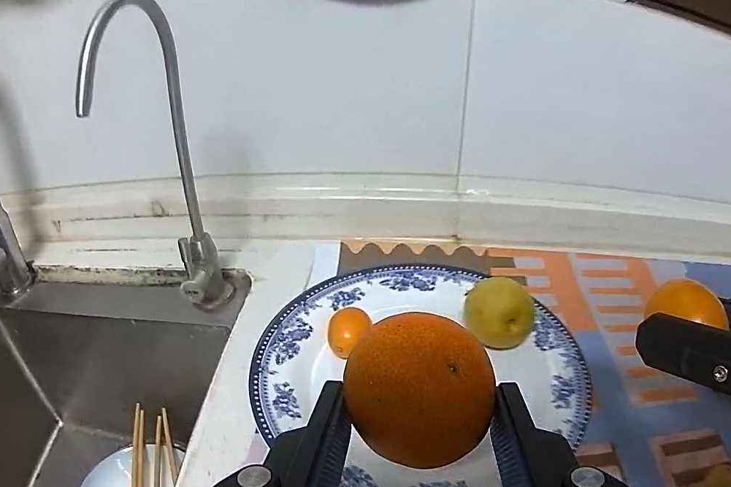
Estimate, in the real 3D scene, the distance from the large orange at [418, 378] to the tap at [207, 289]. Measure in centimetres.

about 31.8 centimetres

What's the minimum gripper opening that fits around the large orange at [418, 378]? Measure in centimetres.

about 3.7 centimetres

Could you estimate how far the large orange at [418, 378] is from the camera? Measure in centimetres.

about 9.7 centimetres

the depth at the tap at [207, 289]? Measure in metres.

about 0.357 metres

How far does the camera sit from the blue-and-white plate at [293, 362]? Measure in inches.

about 11.2 inches

